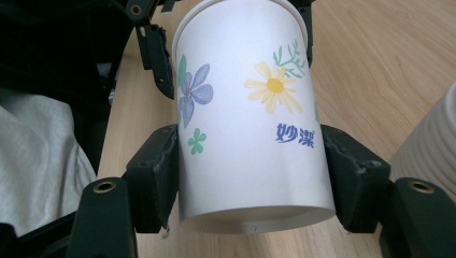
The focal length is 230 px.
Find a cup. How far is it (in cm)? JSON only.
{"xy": [247, 108], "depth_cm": 7.5}
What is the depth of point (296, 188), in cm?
6.9
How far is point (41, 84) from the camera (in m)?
0.307
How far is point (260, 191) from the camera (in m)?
0.066
